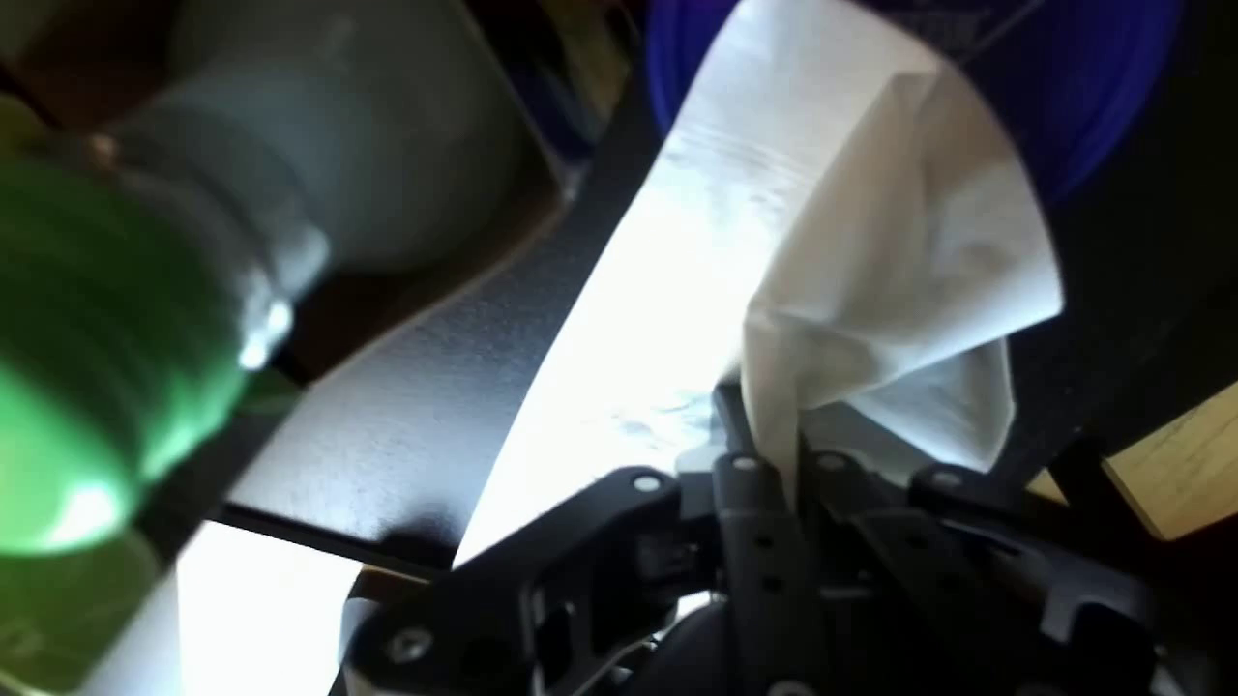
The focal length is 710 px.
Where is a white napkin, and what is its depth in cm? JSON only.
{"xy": [827, 267], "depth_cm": 14.6}
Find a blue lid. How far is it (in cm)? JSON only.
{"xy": [1064, 59], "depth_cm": 16.5}
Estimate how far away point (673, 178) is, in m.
0.158
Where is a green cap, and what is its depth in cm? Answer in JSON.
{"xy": [122, 375], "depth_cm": 4.9}
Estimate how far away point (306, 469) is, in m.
0.287
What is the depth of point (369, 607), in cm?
30.2
